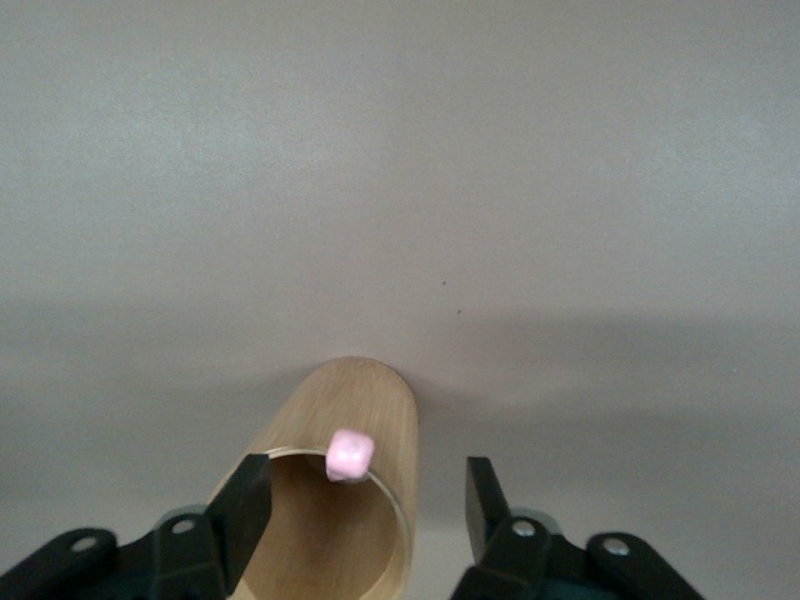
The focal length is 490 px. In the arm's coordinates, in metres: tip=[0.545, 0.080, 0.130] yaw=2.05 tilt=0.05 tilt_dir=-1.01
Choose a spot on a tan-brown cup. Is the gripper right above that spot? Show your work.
Tan-brown cup: pixel (338, 540)
Spot straight below the gripper: (377, 448)
Error right in the image: about -0.024 m
Error up in the image: about -0.065 m
Image right, in the arm's axes = (cos(yaw), sin(yaw)) = (cos(2.05), sin(2.05)) = (-0.461, 0.887)
Image up, in the arm's axes = (-sin(yaw), cos(yaw)) = (-0.887, -0.461)
Move = error right * image right + error up * image up = -0.024 * (-0.461, 0.887) + (-0.065) * (-0.887, -0.461) = (0.069, 0.009) m
Goal = tip + move = (0.545, 0.080) + (0.069, 0.009) = (0.614, 0.089) m
Length of the move = sqrt(0.069^2 + 0.009^2) = 0.070 m
Lined up (within 0.02 m)? 0.070 >= 0.02, so no
